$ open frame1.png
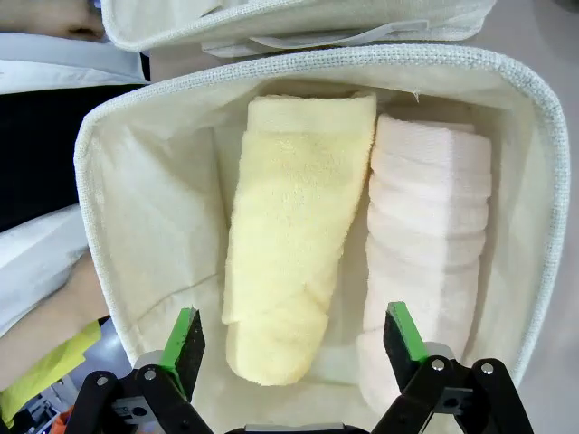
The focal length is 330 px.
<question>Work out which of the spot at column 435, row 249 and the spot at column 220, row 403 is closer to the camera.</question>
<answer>the spot at column 435, row 249</answer>
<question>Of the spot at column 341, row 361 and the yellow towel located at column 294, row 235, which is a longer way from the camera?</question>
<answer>the spot at column 341, row 361</answer>
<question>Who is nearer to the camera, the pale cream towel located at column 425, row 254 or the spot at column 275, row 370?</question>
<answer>the pale cream towel located at column 425, row 254</answer>
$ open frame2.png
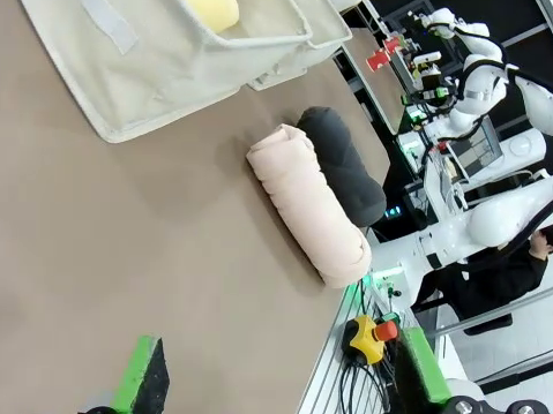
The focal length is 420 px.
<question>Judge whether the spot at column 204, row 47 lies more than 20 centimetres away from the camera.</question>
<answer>yes</answer>
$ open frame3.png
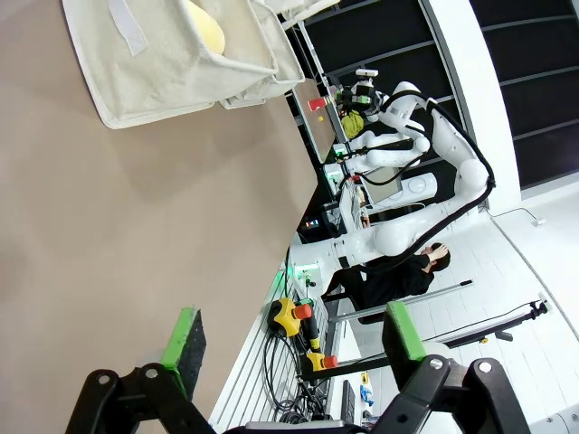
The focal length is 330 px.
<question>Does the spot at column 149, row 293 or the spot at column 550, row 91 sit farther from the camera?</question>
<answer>the spot at column 550, row 91</answer>
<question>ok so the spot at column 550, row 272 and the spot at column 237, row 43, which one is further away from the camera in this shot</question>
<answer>the spot at column 550, row 272</answer>
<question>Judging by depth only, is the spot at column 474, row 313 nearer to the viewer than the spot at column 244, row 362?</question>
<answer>no</answer>
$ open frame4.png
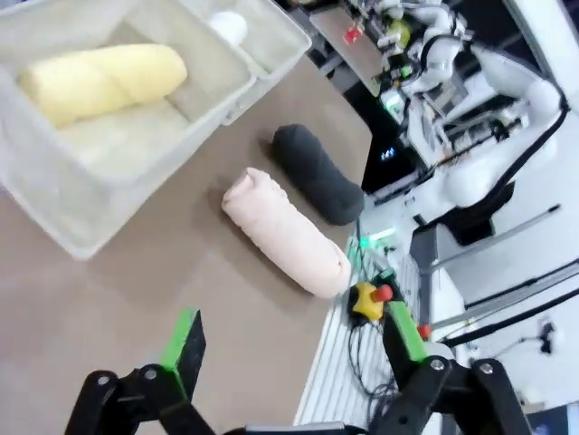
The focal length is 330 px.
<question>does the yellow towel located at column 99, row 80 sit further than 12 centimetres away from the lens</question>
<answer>yes</answer>
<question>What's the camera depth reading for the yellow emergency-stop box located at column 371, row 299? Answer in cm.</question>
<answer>77.5 centimetres</answer>
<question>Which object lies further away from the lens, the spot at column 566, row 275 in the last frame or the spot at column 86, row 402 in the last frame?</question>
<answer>the spot at column 566, row 275 in the last frame</answer>
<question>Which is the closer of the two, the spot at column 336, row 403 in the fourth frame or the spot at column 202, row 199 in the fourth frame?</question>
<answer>the spot at column 202, row 199 in the fourth frame</answer>
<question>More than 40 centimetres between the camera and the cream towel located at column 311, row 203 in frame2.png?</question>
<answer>yes</answer>
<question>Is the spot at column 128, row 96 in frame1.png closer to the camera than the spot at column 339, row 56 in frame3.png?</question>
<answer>yes</answer>
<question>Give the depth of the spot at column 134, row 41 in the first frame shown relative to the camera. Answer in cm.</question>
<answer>14.7 centimetres</answer>
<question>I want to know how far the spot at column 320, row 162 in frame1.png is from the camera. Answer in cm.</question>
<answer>17.8 centimetres</answer>
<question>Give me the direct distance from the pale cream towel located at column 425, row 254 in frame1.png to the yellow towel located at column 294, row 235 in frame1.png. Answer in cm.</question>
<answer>7.9 centimetres</answer>
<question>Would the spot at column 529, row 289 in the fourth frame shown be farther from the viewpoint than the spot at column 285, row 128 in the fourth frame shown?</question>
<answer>yes</answer>
